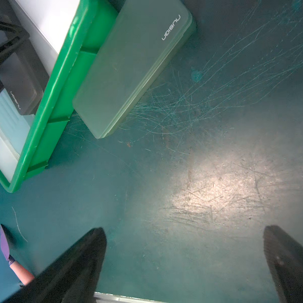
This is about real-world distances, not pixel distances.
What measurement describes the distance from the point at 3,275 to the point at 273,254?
2.933ft

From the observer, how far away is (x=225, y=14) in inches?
6.30

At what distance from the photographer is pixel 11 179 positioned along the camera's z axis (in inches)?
14.41

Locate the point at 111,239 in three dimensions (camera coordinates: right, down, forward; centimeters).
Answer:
(-7.3, 16.1, 35.7)

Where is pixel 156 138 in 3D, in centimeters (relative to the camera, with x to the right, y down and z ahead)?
(0.9, -1.7, 24.2)

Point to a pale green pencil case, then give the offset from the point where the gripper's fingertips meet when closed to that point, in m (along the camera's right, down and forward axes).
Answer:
[132,68], offset (-0.038, -0.139, 0.110)

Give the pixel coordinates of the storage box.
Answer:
(64,86)

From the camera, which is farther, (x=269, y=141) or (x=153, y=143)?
(x=153, y=143)

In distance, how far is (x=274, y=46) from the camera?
0.145 meters

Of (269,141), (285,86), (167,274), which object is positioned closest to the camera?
(285,86)

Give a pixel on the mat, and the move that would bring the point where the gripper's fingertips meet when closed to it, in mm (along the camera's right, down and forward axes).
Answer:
(280, 131), offset (120, -67, 65)

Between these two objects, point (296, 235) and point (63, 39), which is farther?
point (63, 39)

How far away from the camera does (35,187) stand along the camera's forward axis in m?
0.447

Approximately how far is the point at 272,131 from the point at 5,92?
0.397 m

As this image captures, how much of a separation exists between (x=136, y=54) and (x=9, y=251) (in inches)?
29.11

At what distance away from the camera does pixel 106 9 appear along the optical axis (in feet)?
0.633

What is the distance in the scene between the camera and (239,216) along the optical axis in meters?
0.210

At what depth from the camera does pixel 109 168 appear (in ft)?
1.007

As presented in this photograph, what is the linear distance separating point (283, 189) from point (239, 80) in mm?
126

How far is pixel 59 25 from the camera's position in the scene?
9.11 inches
